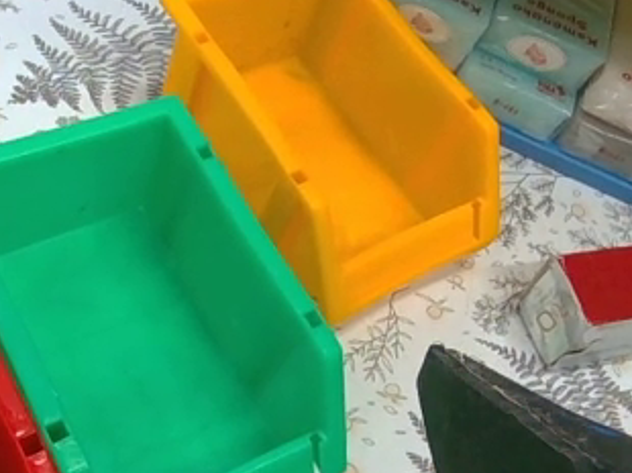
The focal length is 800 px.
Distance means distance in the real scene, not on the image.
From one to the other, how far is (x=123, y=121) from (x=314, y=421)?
0.504ft

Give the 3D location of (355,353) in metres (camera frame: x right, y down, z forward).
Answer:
(0.020, 0.060, 0.416)

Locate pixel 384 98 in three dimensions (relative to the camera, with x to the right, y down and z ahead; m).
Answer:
(0.037, -0.076, 0.461)

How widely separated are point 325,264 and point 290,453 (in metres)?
0.088

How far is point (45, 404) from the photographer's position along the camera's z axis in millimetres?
269

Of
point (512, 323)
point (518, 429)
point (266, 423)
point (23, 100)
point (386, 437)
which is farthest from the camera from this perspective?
point (512, 323)

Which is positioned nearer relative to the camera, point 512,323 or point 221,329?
point 221,329

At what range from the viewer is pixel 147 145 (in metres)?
0.367

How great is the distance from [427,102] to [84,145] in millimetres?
189

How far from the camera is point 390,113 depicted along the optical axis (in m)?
0.462

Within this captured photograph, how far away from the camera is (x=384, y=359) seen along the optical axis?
0.420m

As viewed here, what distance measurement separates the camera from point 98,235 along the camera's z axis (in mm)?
397

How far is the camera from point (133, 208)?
406mm

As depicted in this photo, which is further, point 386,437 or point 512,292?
point 512,292

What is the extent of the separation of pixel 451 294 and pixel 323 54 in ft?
0.530

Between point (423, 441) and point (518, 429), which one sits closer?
point (518, 429)

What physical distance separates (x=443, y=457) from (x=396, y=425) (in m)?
0.268

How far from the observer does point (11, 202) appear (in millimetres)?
344

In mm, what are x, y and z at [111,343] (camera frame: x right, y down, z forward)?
(-97, 51, 371)

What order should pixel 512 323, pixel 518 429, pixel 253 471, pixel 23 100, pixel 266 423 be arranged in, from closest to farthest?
1. pixel 518 429
2. pixel 253 471
3. pixel 266 423
4. pixel 23 100
5. pixel 512 323

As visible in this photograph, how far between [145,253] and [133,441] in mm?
98

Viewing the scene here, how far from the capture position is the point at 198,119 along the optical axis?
0.416m

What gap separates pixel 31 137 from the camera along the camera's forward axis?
32.7 centimetres
